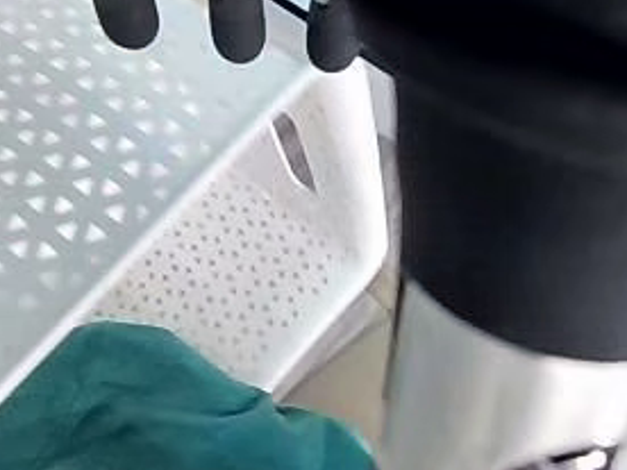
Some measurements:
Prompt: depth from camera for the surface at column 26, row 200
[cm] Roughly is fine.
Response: ~21 centimetres

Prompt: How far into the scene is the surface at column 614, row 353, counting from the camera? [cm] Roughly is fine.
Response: ~7 centimetres

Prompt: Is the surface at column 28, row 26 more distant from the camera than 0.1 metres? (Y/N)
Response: Y

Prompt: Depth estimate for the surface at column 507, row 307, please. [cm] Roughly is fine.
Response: ~6 centimetres

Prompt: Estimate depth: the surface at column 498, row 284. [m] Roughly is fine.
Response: ~0.06 metres

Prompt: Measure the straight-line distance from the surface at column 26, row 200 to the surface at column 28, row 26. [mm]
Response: ~67 millimetres

